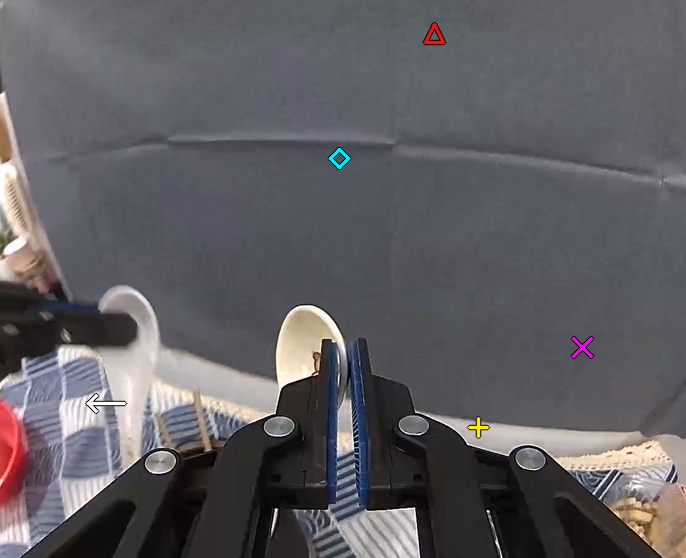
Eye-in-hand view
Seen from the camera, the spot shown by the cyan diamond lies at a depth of 10.9 in.
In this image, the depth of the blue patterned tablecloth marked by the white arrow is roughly 16.9 in.
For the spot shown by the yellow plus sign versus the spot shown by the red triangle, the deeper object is the spot shown by the yellow plus sign.
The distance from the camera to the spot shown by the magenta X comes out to 12.0 in.
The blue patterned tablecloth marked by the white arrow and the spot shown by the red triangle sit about 22.8 in from each other.
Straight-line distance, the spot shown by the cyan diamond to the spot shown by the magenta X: 10.9 in.
